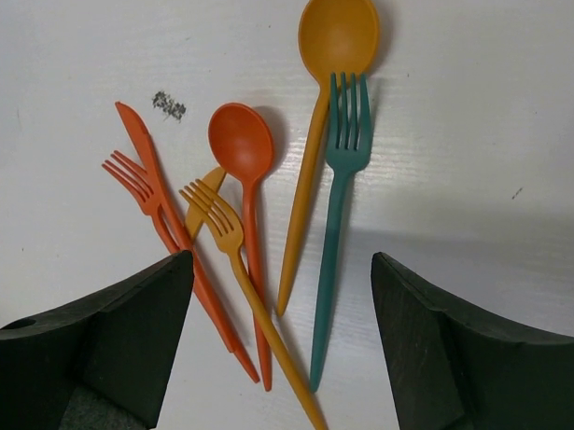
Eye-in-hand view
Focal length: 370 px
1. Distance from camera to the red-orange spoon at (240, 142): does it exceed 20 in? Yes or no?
no
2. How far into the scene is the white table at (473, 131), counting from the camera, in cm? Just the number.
16.0
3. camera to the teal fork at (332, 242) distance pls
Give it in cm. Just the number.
19.3
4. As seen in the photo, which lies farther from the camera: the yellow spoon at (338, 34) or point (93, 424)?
yellow spoon at (338, 34)
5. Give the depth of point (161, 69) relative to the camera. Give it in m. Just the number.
0.237
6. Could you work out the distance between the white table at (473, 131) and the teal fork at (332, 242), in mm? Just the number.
85
